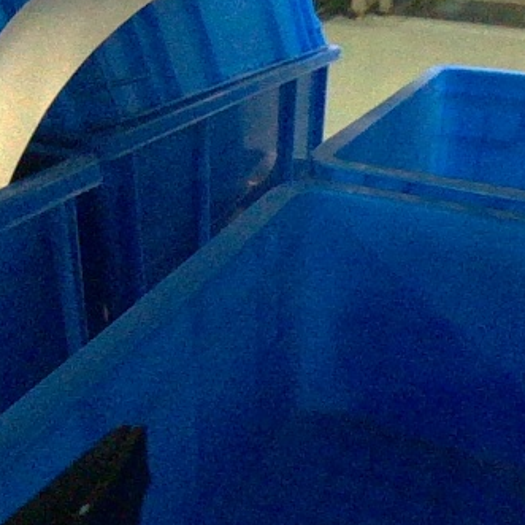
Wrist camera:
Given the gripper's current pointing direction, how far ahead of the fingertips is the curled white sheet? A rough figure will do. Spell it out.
Twenty-nine centimetres
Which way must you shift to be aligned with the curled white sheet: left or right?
Left
